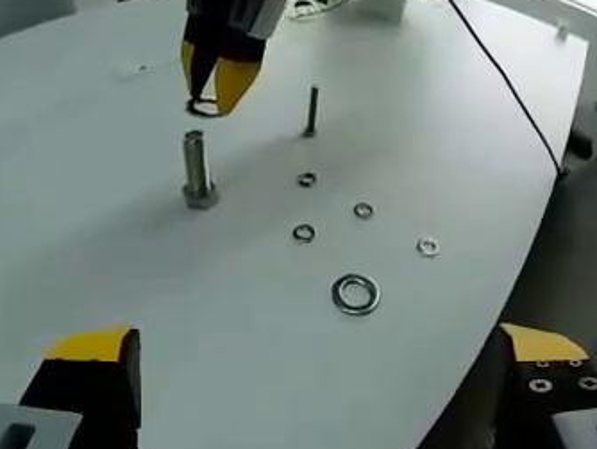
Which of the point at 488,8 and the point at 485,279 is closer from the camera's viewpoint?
the point at 485,279

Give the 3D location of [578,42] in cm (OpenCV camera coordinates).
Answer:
(134.5, -81.0, 127.7)

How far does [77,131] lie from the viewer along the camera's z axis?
1.288 ft

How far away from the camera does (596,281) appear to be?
0.26 m

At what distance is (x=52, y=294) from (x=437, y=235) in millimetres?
319

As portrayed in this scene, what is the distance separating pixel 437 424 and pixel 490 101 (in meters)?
0.54

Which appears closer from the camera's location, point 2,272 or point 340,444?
point 340,444

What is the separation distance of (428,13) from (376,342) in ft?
3.87

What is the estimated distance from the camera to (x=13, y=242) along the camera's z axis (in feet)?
0.87

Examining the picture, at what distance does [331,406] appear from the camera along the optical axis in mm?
209

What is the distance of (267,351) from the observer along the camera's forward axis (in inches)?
9.21

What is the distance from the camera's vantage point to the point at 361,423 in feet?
0.67

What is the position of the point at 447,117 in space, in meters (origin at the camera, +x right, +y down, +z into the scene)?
(0.213, -0.147, 0.490)

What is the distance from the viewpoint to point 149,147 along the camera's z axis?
14.99 inches

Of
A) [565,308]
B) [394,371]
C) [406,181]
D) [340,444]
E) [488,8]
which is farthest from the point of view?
[488,8]

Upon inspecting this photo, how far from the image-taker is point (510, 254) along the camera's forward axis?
0.31 m

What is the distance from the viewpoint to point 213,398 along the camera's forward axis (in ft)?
0.68

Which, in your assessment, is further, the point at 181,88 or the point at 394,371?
the point at 181,88

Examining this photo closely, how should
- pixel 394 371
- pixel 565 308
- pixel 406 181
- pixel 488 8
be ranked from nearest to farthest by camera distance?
pixel 394 371, pixel 565 308, pixel 406 181, pixel 488 8

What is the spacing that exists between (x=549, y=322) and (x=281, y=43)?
2.064 feet

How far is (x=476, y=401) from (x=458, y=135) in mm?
352

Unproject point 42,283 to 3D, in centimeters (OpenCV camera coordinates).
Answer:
(-19.8, 5.3, 24.3)

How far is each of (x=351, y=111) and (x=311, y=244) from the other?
0.794 ft
